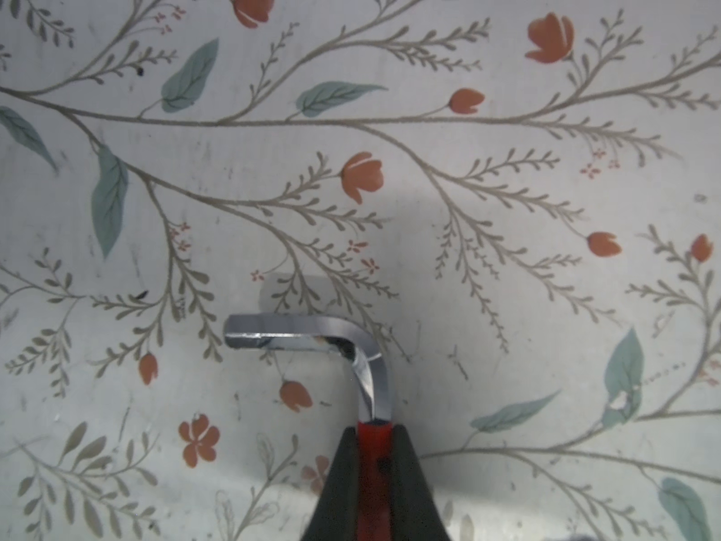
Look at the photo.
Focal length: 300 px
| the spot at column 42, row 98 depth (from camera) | 12.8 cm |
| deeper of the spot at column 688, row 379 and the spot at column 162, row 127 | the spot at column 162, row 127 |
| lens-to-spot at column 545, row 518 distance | 9.2 cm |
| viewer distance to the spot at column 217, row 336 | 11.2 cm |
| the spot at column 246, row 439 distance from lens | 10.9 cm |
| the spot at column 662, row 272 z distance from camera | 8.9 cm |
